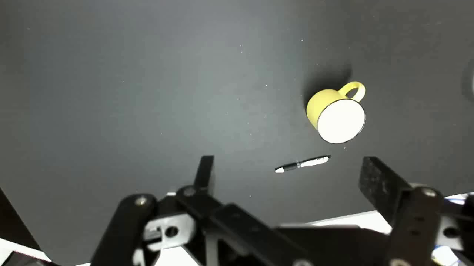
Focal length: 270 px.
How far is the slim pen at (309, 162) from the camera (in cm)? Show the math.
True size: about 14.0 cm
Opposite edges: (274, 171), (330, 157)
Size in pixels = sqrt((330 - 274)^2 + (171 - 157)^2) = 58 px
Distance from the camera = focal length * true size / size in pixels = 270 * 14.0 / 58 = 65.2 cm
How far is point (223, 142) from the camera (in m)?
0.620
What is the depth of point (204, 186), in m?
0.123
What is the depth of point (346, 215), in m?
0.759
